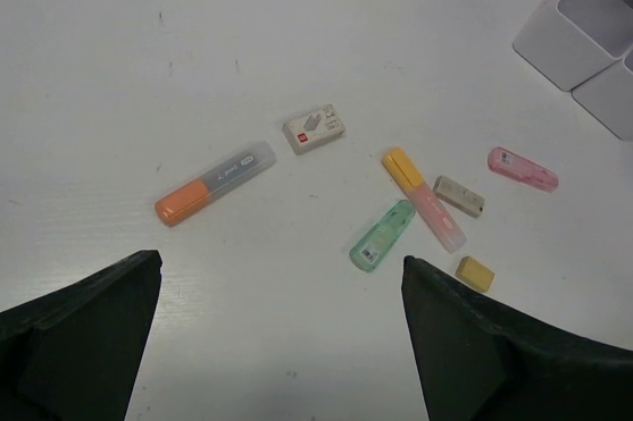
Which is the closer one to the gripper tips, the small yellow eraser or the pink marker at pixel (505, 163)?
the small yellow eraser
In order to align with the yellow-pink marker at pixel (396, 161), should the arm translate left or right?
right
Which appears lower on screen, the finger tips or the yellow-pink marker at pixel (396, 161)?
the finger tips
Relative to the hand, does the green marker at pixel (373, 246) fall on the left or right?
right
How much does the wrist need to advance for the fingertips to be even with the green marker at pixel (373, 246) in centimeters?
around 15.6 cm
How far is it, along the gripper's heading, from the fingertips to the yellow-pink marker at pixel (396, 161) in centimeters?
around 23.8 cm
